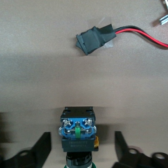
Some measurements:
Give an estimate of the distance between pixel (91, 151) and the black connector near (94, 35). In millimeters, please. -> Close to 116 mm.
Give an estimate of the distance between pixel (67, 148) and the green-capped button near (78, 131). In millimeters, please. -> Close to 21 mm.
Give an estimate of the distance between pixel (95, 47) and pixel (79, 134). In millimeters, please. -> Close to 87 mm.
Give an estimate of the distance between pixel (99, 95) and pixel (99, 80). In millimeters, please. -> Close to 17 mm.
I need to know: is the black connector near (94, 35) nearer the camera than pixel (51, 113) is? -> yes
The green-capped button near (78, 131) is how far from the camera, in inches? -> About 5.3 in.
